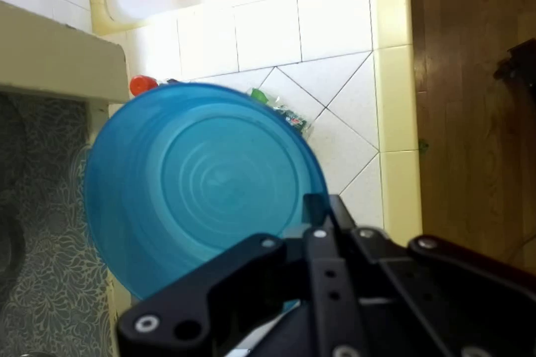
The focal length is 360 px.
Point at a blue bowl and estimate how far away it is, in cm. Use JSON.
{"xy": [203, 170], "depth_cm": 19.5}
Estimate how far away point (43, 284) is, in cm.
31.5
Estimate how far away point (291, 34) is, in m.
0.583
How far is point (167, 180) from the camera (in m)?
0.196
